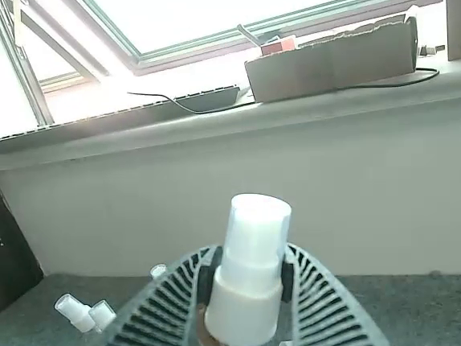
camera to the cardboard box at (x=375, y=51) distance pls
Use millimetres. 355 millimetres.
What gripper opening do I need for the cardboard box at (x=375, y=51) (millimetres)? 52 millimetres.
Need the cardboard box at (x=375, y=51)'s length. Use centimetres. 18.0 centimetres.
